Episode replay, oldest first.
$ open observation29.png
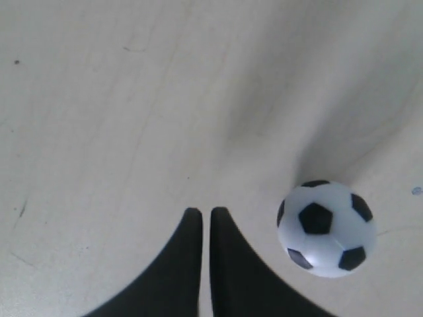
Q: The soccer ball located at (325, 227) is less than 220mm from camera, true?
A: Yes
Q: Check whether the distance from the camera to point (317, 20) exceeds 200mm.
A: No
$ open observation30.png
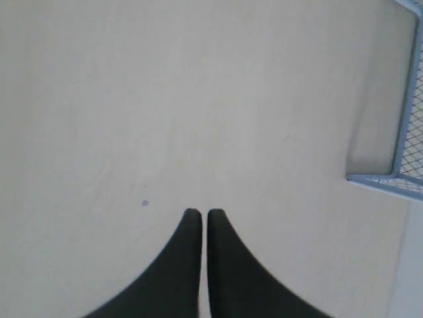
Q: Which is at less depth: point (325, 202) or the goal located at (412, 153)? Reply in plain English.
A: Point (325, 202) is the nearer one.
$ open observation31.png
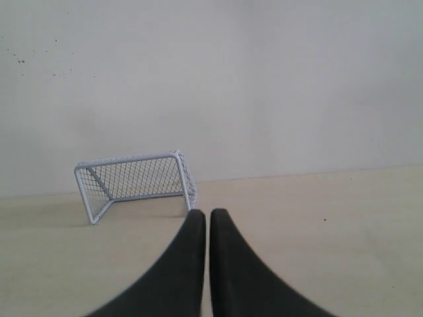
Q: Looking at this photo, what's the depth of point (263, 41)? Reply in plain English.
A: About 617mm.
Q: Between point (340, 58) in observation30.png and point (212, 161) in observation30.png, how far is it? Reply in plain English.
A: That's roughly 173mm.
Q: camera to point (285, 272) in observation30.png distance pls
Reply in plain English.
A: About 314mm.
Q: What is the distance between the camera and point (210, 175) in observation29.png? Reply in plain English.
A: Close to 131mm.
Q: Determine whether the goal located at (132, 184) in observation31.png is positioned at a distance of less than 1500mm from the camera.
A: Yes
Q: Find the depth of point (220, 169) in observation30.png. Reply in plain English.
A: Maybe 259mm.
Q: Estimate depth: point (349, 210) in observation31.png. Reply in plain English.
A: 541mm or so.
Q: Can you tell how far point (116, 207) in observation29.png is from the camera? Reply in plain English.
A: 132mm or so.
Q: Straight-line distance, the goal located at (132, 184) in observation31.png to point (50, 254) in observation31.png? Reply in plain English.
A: Close to 225mm.
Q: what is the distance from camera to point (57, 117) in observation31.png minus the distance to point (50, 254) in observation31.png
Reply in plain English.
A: Just about 179mm.
